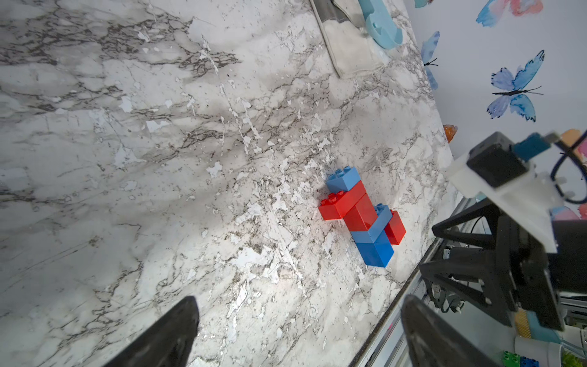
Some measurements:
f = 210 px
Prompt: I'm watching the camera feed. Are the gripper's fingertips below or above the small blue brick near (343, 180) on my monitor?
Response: below

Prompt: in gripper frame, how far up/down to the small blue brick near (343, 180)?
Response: down by 24 mm

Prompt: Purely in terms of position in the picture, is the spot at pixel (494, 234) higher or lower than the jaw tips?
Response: higher

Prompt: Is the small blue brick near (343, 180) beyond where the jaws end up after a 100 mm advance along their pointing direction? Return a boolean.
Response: true

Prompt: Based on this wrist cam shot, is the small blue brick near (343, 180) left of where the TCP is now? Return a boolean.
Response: false

